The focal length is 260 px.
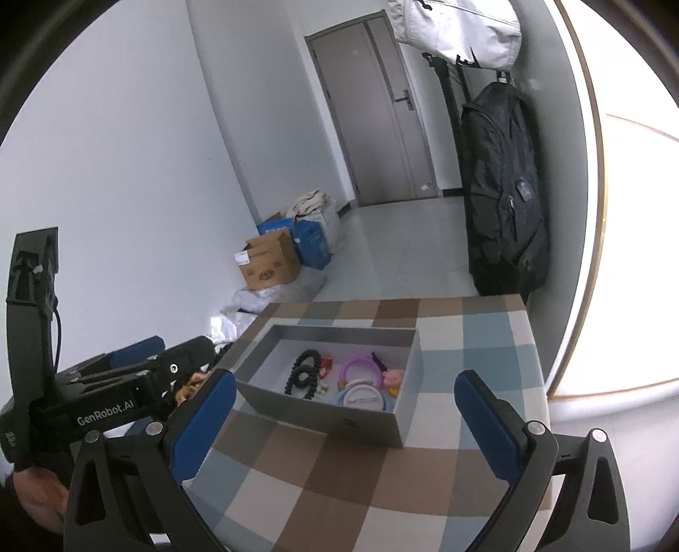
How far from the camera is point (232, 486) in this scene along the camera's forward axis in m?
0.20

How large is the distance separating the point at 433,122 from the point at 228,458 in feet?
8.40

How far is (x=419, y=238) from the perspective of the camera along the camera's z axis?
1.61 metres

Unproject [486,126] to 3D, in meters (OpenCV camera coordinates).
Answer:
(0.233, -0.282, 0.324)

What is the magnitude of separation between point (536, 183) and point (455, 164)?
2.10 metres

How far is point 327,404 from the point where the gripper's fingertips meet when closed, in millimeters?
84

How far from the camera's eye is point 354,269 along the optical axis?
1480 millimetres

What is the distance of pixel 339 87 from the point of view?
1.94 m

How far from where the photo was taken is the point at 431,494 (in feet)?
0.52

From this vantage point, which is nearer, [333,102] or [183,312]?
[183,312]

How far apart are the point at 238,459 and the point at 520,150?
0.60 metres

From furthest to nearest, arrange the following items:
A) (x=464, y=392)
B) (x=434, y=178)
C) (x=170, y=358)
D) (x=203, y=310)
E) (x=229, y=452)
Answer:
(x=434, y=178)
(x=203, y=310)
(x=229, y=452)
(x=170, y=358)
(x=464, y=392)

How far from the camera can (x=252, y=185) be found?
140.4cm

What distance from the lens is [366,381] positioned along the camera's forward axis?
0.850 ft

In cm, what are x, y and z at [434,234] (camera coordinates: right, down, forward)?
(57.3, -40.0, 161.6)

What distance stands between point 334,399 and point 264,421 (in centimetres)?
9.3

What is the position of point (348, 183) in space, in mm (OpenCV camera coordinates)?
(15, -1156, 2522)

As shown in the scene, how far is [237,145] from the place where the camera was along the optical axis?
4.130 feet

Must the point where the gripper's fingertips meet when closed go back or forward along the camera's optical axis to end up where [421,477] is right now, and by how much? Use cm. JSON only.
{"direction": "forward", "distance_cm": 4.5}

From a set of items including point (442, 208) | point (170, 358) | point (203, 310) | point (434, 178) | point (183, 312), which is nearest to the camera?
point (170, 358)

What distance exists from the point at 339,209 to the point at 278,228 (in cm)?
121.6

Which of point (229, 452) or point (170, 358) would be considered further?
point (229, 452)

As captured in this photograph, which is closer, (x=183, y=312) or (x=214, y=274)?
(x=183, y=312)

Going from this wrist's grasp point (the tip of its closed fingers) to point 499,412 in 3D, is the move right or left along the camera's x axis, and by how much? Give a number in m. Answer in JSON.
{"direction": "right", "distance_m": 0.050}

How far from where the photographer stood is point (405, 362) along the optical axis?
10.54 inches

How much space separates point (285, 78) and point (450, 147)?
5.144ft

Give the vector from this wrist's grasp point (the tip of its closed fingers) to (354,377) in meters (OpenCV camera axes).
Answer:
(0.008, 0.057, 0.162)
